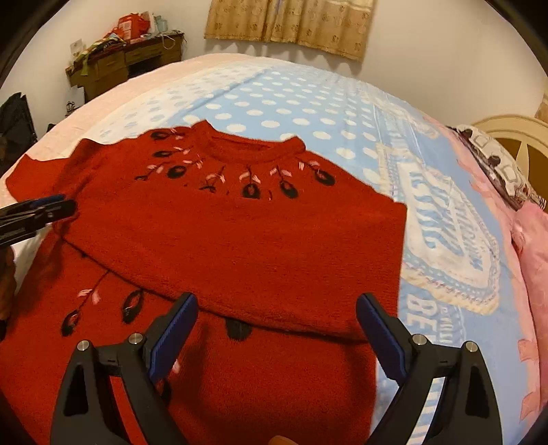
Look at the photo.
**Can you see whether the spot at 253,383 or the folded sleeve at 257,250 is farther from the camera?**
the folded sleeve at 257,250

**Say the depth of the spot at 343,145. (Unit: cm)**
30.5cm

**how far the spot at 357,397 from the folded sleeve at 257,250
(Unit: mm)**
132mm

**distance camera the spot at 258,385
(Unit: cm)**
10.5cm

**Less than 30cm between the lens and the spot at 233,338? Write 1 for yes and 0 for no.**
1

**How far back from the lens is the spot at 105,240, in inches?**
5.8in

